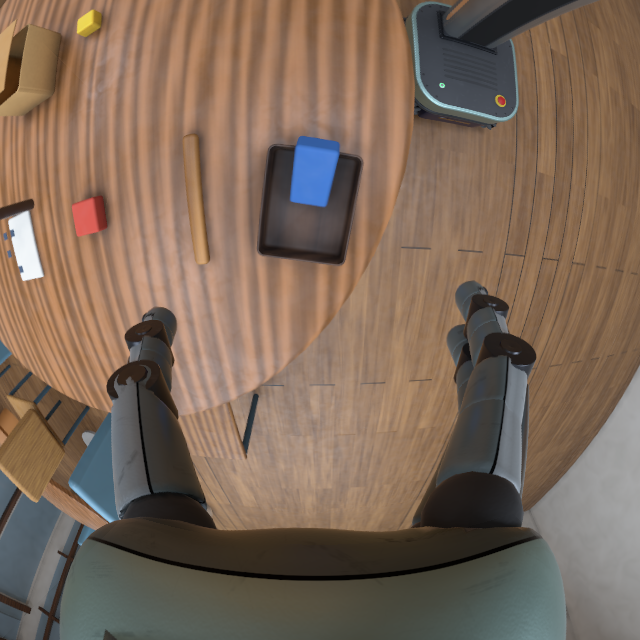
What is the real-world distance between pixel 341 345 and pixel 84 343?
44.30 inches

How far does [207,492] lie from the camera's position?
86.90 inches

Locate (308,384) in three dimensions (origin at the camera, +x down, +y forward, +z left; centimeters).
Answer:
(35.2, 153.5, 6.3)

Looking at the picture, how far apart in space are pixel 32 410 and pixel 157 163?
1895mm

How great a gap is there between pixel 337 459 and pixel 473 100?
2169mm

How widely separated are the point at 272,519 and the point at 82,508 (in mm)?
1892

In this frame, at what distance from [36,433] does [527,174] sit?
3101 millimetres

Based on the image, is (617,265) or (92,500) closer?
(92,500)

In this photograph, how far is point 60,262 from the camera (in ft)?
1.310

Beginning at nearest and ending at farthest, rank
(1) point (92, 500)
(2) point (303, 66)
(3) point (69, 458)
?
(2) point (303, 66) < (1) point (92, 500) < (3) point (69, 458)

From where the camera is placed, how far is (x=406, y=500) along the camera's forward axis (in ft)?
7.578

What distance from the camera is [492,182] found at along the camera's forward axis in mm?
1021

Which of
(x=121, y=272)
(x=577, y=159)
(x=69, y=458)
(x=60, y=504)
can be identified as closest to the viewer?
(x=121, y=272)

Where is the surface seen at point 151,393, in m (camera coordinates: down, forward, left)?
(0.021, 0.071, 0.049)

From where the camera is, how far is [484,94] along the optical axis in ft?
2.129

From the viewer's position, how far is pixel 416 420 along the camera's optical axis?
170.9cm

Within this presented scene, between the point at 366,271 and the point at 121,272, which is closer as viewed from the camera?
the point at 121,272

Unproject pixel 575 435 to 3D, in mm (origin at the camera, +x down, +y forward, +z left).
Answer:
(1280, 2086, -2833)

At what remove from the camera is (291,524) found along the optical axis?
2.543 metres

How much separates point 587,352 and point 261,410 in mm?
2436

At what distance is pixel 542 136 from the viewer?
88.0 centimetres

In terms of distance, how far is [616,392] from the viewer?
1823 mm

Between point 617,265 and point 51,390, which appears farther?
point 51,390
